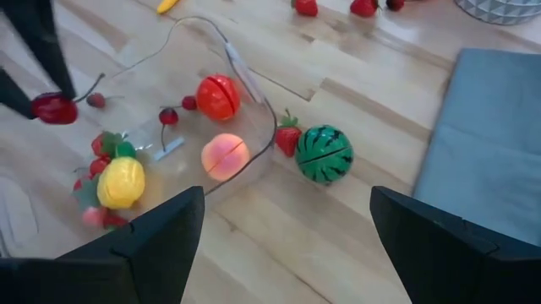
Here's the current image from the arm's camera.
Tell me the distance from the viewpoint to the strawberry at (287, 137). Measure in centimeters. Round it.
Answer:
The depth is 31 centimeters.
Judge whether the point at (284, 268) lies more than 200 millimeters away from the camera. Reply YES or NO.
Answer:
YES.
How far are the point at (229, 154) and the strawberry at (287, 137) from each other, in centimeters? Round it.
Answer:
My estimate is 7 centimeters.
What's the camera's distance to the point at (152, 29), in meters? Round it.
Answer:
I'd say 0.42 meters.
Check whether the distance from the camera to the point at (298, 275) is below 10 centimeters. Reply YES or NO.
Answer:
NO.
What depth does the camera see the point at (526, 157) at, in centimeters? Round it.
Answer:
I'd say 29 centimeters.
